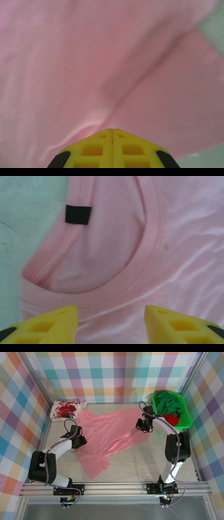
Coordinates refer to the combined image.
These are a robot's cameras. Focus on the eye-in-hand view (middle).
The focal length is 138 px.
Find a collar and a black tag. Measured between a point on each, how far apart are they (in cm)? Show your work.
Collar: pixel (154, 245), depth ≈ 14.0 cm
Black tag: pixel (78, 214), depth ≈ 12.3 cm
Gap in the image plane ≈ 7.8 cm
Depth gap = 14.0 - 12.3 = 1.7 cm
Distance = √(gap in the image plane² + depth gap²) = √(7.8² + 1.7²) = 8.0 cm
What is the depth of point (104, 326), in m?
0.132
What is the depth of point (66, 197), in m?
0.121
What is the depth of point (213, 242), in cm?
15.4
